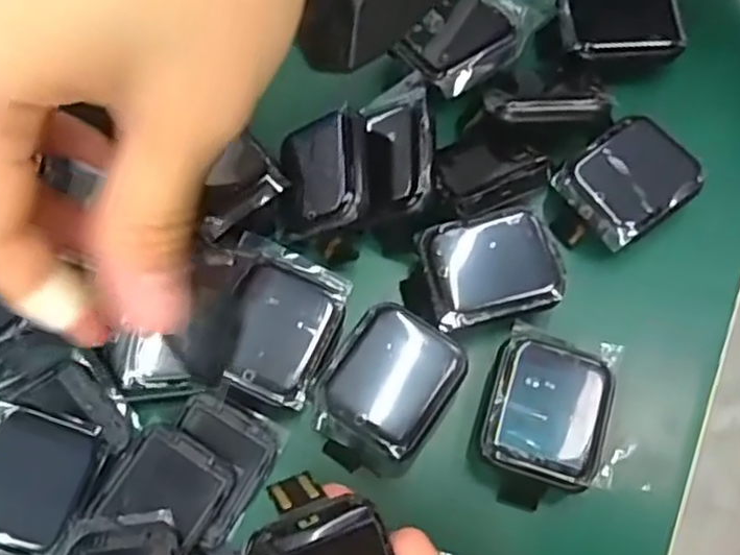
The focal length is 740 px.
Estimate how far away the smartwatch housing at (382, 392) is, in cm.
22.4
